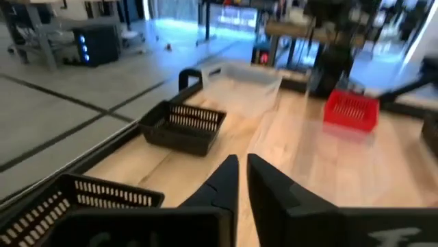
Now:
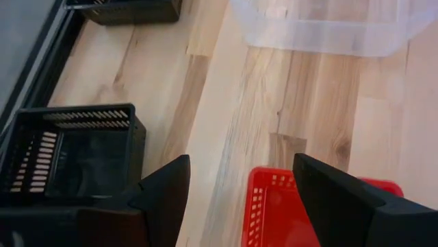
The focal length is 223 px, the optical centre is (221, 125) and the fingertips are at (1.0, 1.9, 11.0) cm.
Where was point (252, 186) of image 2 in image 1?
out of view
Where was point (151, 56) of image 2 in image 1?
[177, 172]
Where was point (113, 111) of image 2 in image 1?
[143, 196]
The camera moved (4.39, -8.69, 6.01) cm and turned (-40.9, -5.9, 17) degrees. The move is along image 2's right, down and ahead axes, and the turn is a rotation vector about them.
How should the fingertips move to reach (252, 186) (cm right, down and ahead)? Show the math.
Same point in image 1: out of view, so can't triangulate
Estimated depth ≈ 18.5 cm
Right of the camera = (x − centre x) × depth / focal length = (252 − 221) × 18.5 / 223 = 2.6 cm
Down from the camera = (y − centre y) × depth / focal length = (186 − 125) × 18.5 / 223 = 5.1 cm
From the fingertips = (right, down, depth) − fingertips = (2.6, 5.1, 18.5) − (1.0, 1.9, 11.0) = (1.6, 3.2, 7.5) cm
Is that point where the fingertips would close? no
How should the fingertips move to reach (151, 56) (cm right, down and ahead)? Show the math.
Same point in image 1: (177, 172)
Lens distortion: small
With the camera's turn undone = (177, 172) rotated by (40.9, 5.9, -17) degrees = (189, 14)
Disparity in y = 14 − 56 = -42 px
Pixels from centre = 14 − 125 = -111 px
Depth = (focal length × move down − pixels from centre × move ahead) / disparity = (223 × (-8.69) − (-111) × 6.01) / (-42) = (-1937.87 − (-667.11)) / (-42) = -1270.76 / (-42) = 30.3 cm
Right of the camera ≈ -9.5 cm
Down from the camera ≈ -9.5 cm
From the fingertips = (right, down, depth) − fingertips = (-9.5, -9.5, 30.3) − (1.0, 1.9, 11.0) = (-10.5, -11.4, 19.3) cm
Is that point where the fingertips would close? no
